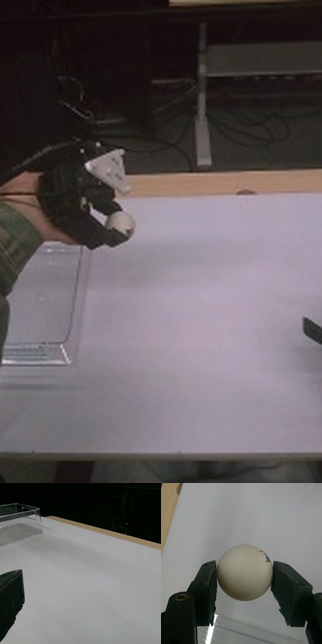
Q1. Given point (245, 573) and point (231, 491), return the one farther from the camera. Use a full sentence.
A1. In this photo, of point (245, 573) and point (231, 491), the more distant one is point (231, 491).

Q2. Estimate how far from the lens the white ball seen at (244, 572) is. Use a full sentence.
A2. In camera coordinates, the white ball seen at (244, 572) has a depth of 8.1 centimeters.

Q3. Kindly provide the distance between point (302, 534) and the white ball seen at (244, 572). Use a full sentence.
A3. Measured point to point, point (302, 534) and the white ball seen at (244, 572) are 27.4 centimeters apart.

Q4. Estimate the camera's range to point (241, 530). Use a full sentence.
A4. Along the camera's viewing axis, point (241, 530) is 34.7 centimeters out.

